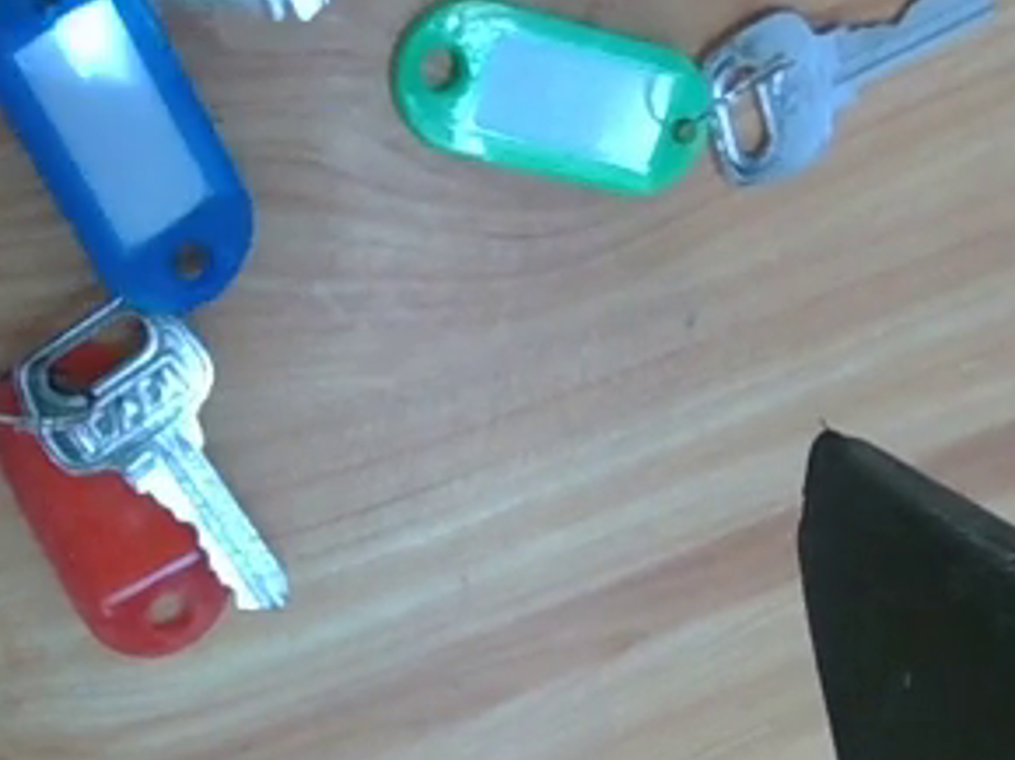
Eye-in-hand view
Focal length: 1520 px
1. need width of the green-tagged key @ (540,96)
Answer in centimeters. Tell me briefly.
Side to side, the width of the green-tagged key @ (540,96) is about 2.1 cm.
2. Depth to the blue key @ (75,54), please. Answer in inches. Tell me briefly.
The range from the camera to the blue key @ (75,54) is 7.1 in.
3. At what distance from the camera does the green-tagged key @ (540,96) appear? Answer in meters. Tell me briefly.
The estimated depth of the green-tagged key @ (540,96) from the camera is 0.211 m.
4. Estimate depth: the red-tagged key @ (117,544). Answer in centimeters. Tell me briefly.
Relative to the camera, the red-tagged key @ (117,544) sits at a depth of 20.8 cm.
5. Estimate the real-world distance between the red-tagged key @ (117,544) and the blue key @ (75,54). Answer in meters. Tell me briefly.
Taking depth into account, the red-tagged key @ (117,544) and the blue key @ (75,54) are 0.069 m apart.
